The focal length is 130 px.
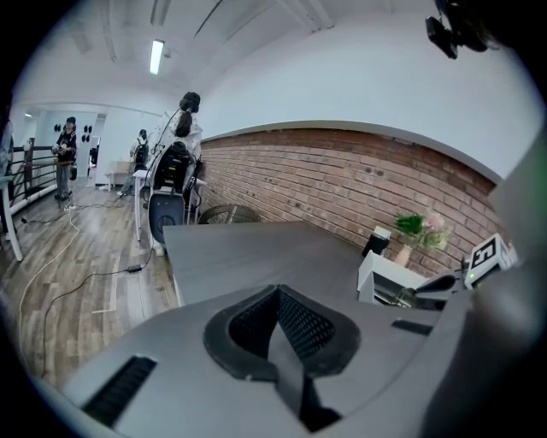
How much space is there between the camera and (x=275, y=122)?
885 millimetres

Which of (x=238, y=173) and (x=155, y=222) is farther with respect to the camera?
(x=238, y=173)

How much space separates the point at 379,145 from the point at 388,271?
2.386 feet

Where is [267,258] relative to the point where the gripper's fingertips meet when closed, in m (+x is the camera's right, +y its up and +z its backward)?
(-0.026, -0.047, -0.215)

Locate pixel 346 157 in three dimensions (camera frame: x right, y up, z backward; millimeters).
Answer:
(449, 389, -702)

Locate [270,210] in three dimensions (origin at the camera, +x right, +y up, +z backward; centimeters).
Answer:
(-3.7, 7.8, -110.2)

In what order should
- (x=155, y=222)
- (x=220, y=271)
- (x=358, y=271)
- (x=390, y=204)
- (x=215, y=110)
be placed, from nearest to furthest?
1. (x=220, y=271)
2. (x=358, y=271)
3. (x=390, y=204)
4. (x=155, y=222)
5. (x=215, y=110)

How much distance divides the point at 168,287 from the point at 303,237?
109.2cm

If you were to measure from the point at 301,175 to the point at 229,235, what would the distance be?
2.392 feet

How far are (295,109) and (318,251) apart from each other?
976mm

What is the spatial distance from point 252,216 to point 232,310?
40.53 inches

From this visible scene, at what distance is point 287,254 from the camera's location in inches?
14.75

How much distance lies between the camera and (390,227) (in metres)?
0.567

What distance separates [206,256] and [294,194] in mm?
803

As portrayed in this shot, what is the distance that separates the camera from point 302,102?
28.44 inches

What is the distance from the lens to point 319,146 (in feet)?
2.660

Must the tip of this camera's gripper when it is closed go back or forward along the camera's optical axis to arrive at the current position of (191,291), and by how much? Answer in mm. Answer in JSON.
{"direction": "forward", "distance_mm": 54}

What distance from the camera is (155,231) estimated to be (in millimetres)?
943

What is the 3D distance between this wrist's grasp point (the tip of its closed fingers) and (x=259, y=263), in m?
0.195

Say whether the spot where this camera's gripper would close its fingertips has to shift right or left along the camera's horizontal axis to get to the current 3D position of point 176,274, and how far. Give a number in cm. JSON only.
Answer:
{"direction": "left", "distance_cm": 17.7}

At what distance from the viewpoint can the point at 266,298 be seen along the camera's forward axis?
0.088 m

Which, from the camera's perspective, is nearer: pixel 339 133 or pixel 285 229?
pixel 285 229

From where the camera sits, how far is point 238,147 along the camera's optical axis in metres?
1.413

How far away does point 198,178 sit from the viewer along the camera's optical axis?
2278mm

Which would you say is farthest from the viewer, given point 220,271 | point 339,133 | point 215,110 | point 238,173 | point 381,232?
point 215,110

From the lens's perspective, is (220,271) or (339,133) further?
(339,133)

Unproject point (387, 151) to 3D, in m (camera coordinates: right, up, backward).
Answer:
(0.643, 0.389, -0.545)
